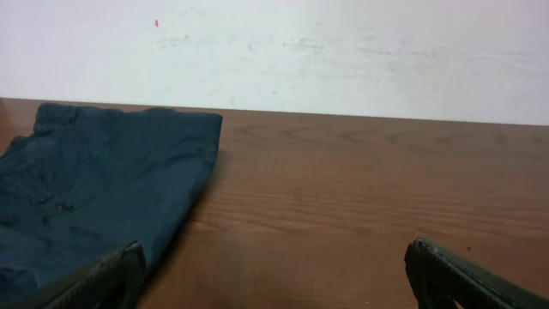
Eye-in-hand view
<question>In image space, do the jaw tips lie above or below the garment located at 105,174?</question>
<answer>In the image, the jaw tips are below the garment located at 105,174.</answer>
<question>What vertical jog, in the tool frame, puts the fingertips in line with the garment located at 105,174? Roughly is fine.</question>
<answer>Move the gripper 9 cm down.</answer>
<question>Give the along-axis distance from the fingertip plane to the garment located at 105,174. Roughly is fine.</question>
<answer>About 21 cm along the axis.</answer>
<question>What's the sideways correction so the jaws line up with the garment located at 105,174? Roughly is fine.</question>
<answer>It comes to 20 cm to the left.</answer>
